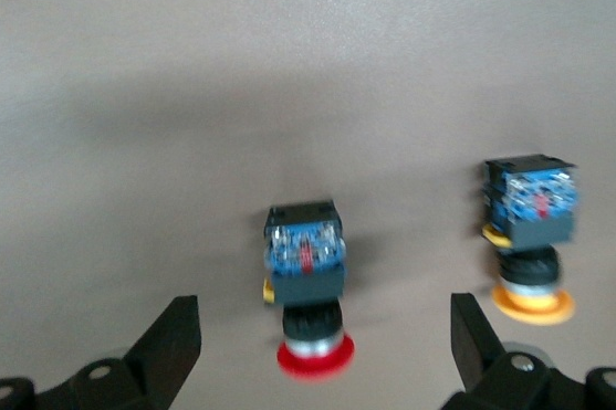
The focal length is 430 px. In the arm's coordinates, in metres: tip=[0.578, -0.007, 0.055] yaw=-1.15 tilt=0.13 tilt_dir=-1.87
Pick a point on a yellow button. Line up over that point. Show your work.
Yellow button: pixel (533, 306)
Going straight down, the gripper lands at: (321, 267)
Offset right in the picture: about 0.103 m
Offset up in the picture: about -0.029 m
Picture right, in the arm's axes = (cos(yaw), sin(yaw)) = (cos(-1.15), sin(-1.15)) = (0.408, -0.913)
Picture up, in the arm's axes = (-sin(yaw), cos(yaw)) = (0.913, 0.408)
Move = offset right * picture right + offset up * picture up = 0.103 * (0.408, -0.913) + (-0.029) * (0.913, 0.408) = (0.016, -0.106) m
New position = tip + move = (0.578, -0.007) + (0.016, -0.106) = (0.594, -0.113) m
Distance to move = sqrt(0.016^2 + (-0.106)^2) = 0.107 m
Lined up before the move (within 0.02 m)? 0.107 >= 0.02, so no
